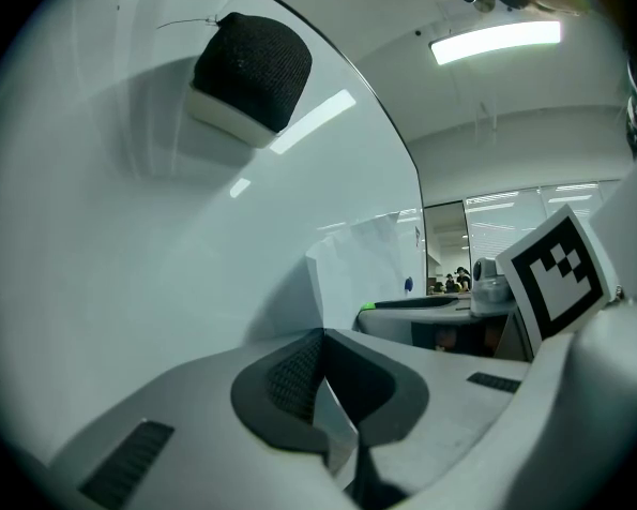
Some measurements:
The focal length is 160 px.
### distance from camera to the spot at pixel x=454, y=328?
That's 83 millimetres.

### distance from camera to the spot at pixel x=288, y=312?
That's 104 millimetres.

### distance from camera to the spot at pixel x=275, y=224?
That's 101 millimetres.

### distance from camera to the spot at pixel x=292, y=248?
That's 110 millimetres.

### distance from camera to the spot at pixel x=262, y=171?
That's 94 millimetres.

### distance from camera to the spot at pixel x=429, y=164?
That's 2110 millimetres.

